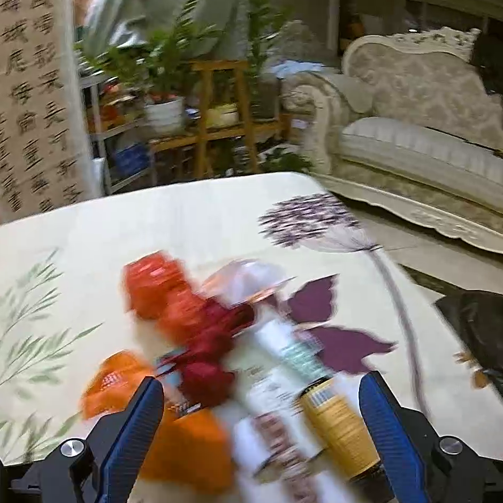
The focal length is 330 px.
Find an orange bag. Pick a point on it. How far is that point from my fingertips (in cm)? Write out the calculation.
Where the fingertips would meet: pixel (259, 383), depth ≈ 13.1 cm
Orange bag: pixel (156, 274), depth ≈ 20.2 cm
Ahead = object depth - fingertip depth = 20.2 - 13.1 = 7.1 cm
Right of the fingertips ≈ -6.6 cm
Down from the fingertips ≈ -4.9 cm
Total distance = sqrt(ahead^2 + right^2 + down^2) = sqrt(7.1^2 + (-6.6)^2 + (-4.9)^2) = 10.9 cm
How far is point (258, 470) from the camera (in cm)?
14.9
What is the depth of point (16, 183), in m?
0.72
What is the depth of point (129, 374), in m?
0.16
